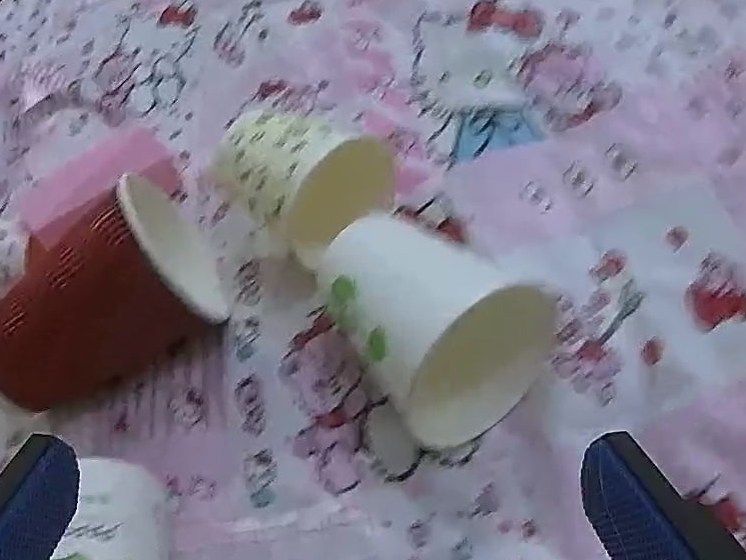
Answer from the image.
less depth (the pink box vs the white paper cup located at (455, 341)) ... the white paper cup
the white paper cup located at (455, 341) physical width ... 0.059 metres
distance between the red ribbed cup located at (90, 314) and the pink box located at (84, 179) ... 0.112 metres
